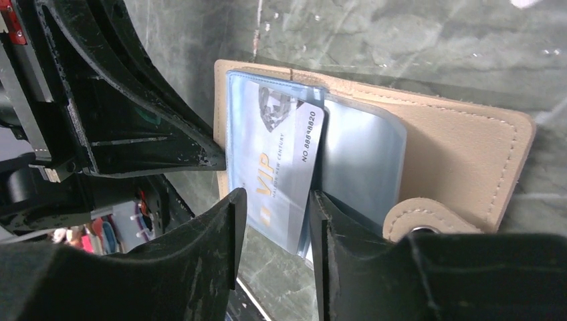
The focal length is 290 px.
end effector to the pale VIP card located at (276, 136) axial (inches): 0.9
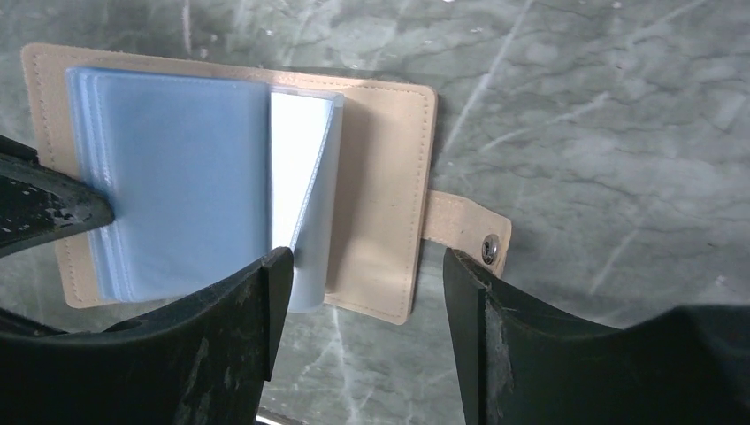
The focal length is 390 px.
end effector to the tan card holder located at (392, 212) axial (inches): 1.0
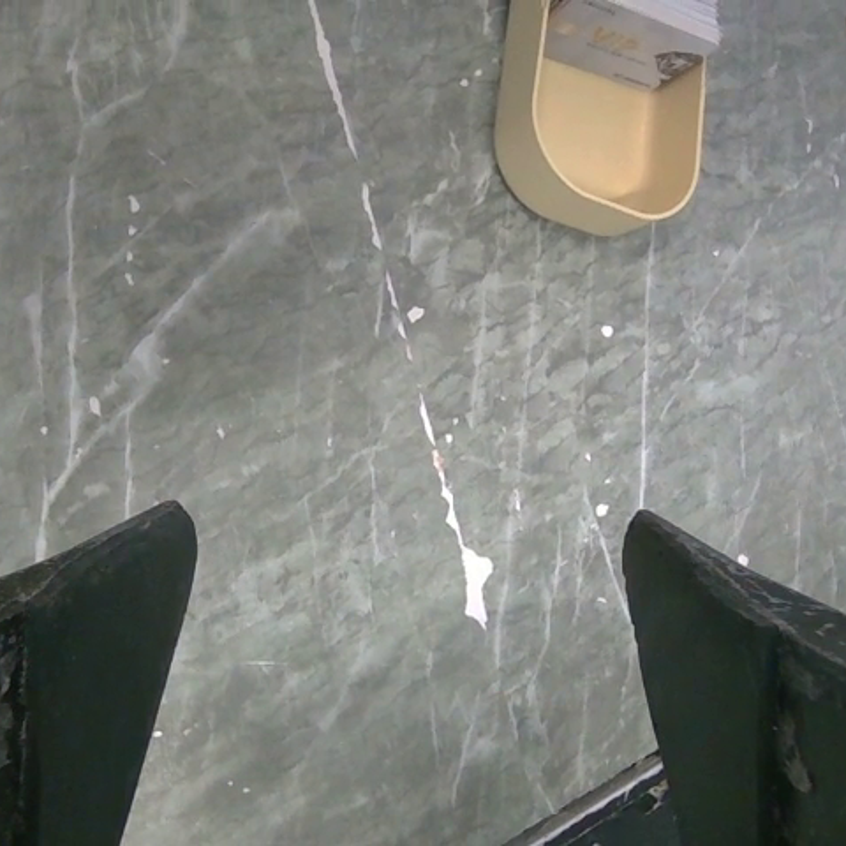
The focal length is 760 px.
end effector to the beige oval tray located at (596, 140) axial (inches): 11.6
